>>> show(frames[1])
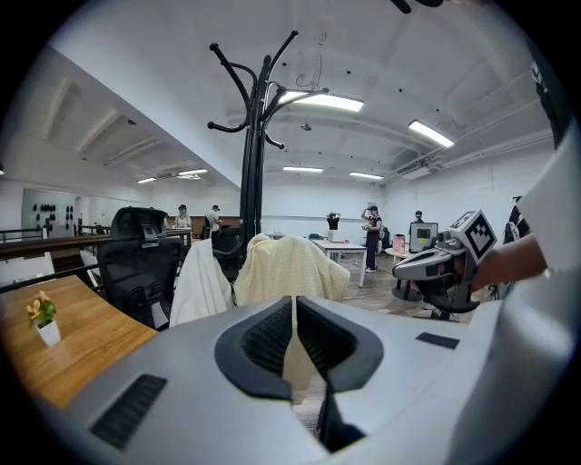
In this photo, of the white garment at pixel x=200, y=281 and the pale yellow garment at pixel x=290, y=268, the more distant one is the pale yellow garment.
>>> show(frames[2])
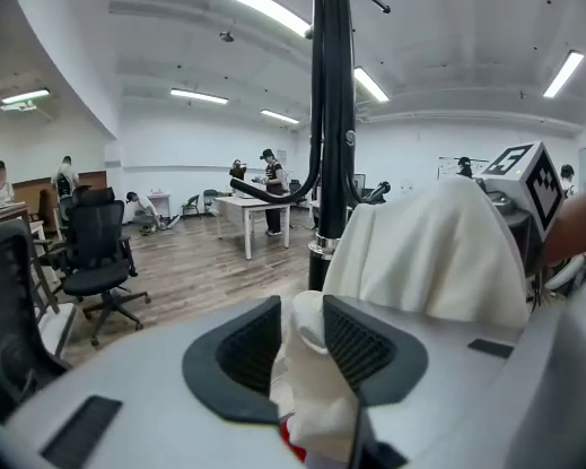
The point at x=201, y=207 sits 4.58 metres from the camera.
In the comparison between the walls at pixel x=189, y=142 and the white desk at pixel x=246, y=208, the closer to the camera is the white desk.
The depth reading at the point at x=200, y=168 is 4.24 metres.
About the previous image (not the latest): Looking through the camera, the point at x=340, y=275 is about 0.29 metres away.
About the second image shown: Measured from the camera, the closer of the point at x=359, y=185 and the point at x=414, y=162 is the point at x=359, y=185.
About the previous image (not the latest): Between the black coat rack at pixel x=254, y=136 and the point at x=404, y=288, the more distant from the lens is the point at x=404, y=288.
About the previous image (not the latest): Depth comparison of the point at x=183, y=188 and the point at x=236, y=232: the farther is the point at x=183, y=188.
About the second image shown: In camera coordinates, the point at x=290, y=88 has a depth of 3.30 metres.
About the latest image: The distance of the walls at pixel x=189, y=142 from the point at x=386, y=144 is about 5.28 metres.
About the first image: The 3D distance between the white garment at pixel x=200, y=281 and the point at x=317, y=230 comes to 5.36 metres.
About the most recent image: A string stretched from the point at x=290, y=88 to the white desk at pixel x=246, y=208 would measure 3.49 metres.
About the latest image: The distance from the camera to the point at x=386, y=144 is 3.71 metres.
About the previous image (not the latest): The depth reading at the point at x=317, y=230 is 5.42 metres.
